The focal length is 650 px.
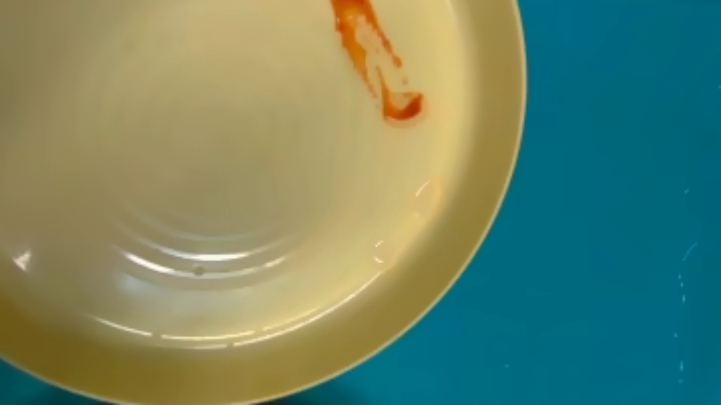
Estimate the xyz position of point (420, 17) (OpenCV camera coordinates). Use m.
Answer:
(0.018, -0.056, 0.205)

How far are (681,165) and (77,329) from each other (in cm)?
24.1

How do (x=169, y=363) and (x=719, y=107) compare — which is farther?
(x=719, y=107)

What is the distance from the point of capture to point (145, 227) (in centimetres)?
20.5

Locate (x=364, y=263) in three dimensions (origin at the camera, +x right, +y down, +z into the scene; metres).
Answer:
(0.001, 0.022, 0.233)

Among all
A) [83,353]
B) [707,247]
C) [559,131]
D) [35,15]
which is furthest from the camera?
[707,247]

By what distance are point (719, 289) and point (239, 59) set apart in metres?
0.242

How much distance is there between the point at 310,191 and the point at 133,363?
0.083 meters

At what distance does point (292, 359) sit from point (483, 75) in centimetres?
11.7

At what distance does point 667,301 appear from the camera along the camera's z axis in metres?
0.295

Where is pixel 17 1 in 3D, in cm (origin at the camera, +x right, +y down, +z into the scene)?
(-9.0, -5.3, 17.1)

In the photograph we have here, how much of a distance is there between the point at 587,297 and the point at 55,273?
210mm

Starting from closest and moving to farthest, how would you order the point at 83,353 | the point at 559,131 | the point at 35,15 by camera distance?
the point at 35,15
the point at 83,353
the point at 559,131

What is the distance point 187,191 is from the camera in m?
0.206

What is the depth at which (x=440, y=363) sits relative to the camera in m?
0.267

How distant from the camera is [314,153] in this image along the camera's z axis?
0.214 m

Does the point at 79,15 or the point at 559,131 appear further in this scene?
the point at 559,131

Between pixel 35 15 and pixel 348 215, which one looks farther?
pixel 348 215

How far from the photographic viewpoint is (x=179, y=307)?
218 millimetres

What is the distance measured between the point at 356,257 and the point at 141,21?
104mm

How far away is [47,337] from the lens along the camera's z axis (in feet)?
0.649

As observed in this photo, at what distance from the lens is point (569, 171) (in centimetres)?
25.8

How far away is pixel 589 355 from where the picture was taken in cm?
29.1
